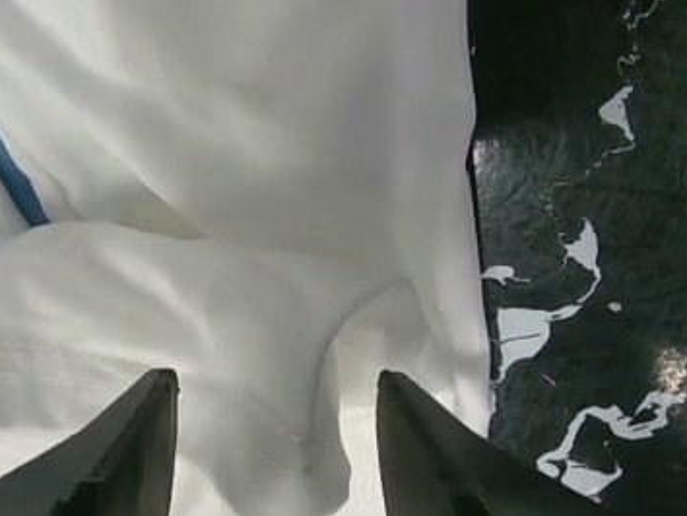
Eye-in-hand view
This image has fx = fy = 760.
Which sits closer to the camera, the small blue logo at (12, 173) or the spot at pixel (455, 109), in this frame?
The spot at pixel (455, 109)

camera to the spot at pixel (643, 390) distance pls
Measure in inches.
7.9 inches

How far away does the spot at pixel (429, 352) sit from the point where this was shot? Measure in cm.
18.0 centimeters

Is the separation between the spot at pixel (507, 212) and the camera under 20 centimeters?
Yes

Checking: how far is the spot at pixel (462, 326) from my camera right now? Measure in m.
0.188 meters

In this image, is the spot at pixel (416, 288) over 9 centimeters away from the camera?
Yes

